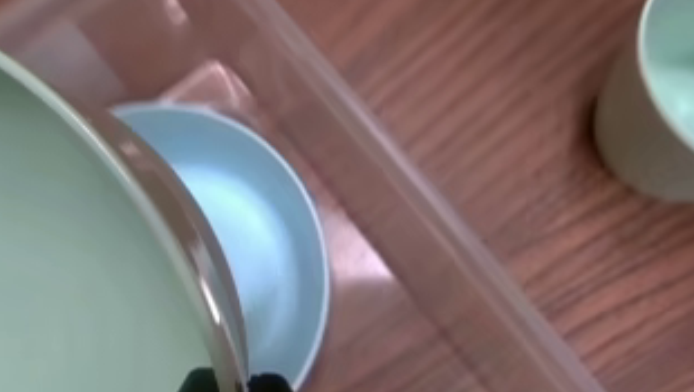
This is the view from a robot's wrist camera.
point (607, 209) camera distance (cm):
30
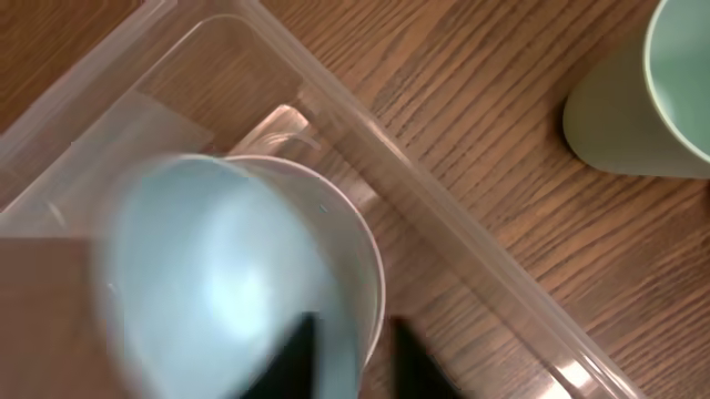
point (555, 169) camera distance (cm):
20
